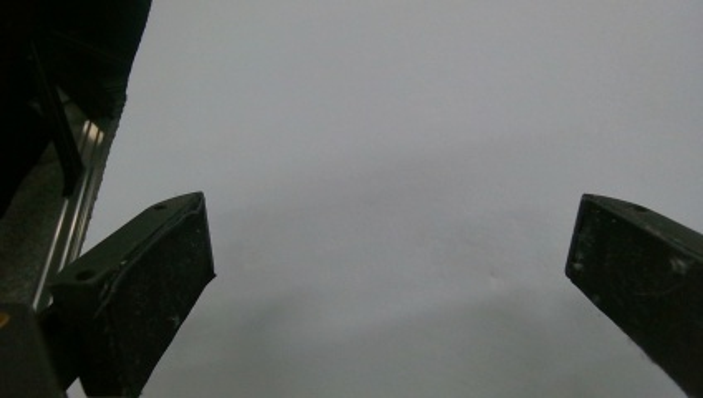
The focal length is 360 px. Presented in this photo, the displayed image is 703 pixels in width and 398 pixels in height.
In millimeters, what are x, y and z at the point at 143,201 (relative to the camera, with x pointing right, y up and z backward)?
(-101, -1, -174)

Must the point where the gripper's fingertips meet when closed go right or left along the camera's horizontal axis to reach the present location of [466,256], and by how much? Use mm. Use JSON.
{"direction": "right", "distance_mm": 35}

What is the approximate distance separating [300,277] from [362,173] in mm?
56

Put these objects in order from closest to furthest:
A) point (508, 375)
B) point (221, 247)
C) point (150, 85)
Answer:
point (508, 375) → point (221, 247) → point (150, 85)

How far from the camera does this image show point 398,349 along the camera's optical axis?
4.91 inches

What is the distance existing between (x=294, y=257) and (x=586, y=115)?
6.03 inches

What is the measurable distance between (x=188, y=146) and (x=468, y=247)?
151 millimetres

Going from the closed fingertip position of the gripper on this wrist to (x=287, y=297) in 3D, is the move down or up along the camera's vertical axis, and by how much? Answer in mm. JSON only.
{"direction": "down", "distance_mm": 36}

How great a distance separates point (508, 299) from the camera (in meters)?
0.129

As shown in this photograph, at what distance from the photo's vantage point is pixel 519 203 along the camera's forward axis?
0.150 metres

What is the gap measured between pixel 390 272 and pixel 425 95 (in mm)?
102

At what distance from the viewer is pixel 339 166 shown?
17.3cm

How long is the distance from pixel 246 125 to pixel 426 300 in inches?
5.20

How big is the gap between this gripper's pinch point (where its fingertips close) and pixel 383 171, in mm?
58

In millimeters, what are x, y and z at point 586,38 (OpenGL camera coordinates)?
(133, 91, -203)

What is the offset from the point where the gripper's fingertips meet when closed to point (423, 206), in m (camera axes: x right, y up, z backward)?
(0.021, -0.001, -0.043)

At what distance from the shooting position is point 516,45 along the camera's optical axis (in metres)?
0.206

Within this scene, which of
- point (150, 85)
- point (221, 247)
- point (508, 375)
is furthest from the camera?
point (150, 85)

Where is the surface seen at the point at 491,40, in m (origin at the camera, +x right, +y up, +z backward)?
(0.082, 0.094, -0.211)

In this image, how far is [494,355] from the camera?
0.392 feet

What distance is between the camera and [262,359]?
12.9 cm

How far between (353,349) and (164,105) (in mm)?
178

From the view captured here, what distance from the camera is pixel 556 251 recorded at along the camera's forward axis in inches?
5.35

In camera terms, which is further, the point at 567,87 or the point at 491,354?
the point at 567,87

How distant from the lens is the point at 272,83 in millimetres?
213

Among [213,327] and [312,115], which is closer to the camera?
[213,327]

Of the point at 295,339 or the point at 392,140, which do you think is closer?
the point at 295,339
